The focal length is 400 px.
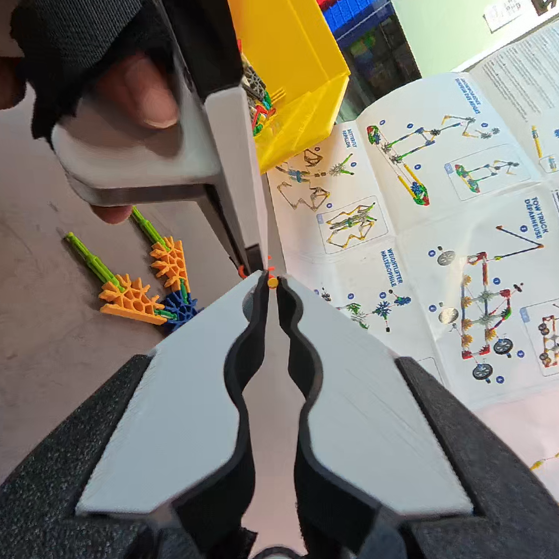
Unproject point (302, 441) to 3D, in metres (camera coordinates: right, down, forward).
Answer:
(0.004, 0.030, 0.072)

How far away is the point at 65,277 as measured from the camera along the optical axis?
0.622ft

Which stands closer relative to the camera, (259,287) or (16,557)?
(16,557)

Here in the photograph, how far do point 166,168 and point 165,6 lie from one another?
1.67 inches

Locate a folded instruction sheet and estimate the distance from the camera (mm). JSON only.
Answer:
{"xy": [526, 256], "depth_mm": 391}

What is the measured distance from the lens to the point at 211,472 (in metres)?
0.07

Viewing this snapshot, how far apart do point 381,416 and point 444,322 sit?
33.4cm

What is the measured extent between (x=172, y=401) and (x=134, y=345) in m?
0.14

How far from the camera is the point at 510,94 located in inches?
18.07

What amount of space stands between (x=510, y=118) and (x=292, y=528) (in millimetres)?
449

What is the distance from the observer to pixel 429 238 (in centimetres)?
41.5

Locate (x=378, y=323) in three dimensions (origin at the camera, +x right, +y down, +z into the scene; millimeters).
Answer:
(99, 47, 403)

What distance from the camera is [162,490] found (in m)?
0.06

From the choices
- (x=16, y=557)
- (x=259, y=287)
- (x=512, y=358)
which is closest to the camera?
(x=16, y=557)

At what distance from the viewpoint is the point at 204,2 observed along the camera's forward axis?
11.9cm

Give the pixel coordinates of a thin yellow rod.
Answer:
[272,282]

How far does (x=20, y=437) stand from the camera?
144mm

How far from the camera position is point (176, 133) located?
135mm
